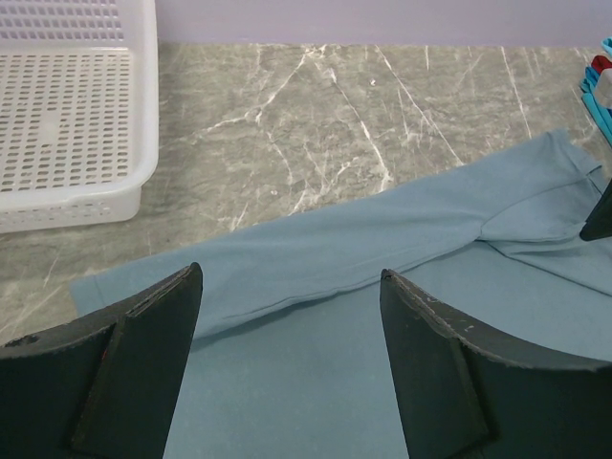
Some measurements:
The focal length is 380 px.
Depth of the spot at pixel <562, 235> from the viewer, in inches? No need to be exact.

18 inches

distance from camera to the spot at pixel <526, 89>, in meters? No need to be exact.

0.60 meters

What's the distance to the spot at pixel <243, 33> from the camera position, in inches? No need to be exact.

22 inches

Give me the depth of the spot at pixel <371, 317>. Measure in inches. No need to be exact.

15 inches

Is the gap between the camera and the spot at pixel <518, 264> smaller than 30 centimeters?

no

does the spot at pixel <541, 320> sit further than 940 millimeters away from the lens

no

